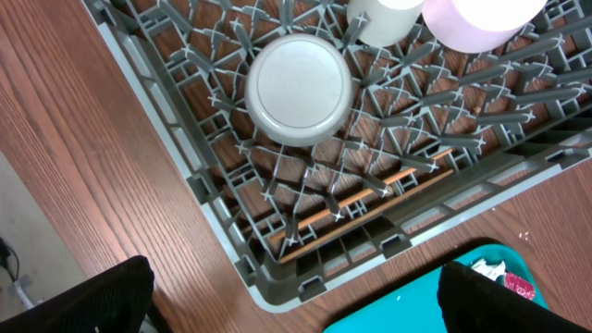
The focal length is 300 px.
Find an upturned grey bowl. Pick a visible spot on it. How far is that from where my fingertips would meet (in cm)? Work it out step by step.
Where the fingertips would meet: pixel (294, 273), depth ≈ 9.5 cm
Upturned grey bowl: pixel (298, 88), depth ≈ 28.2 cm
Forward = object depth - fingertip depth = 28.2 - 9.5 = 18.7 cm
Right of the fingertips ≈ 0.2 cm
Down from the fingertips ≈ -10.8 cm
Distance = sqrt(forward^2 + right^2 + down^2) = sqrt(18.7^2 + 0.2^2 + (-10.8)^2) = 21.6 cm
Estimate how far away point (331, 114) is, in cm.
28.5
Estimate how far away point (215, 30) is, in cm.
34.4
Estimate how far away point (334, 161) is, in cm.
37.9
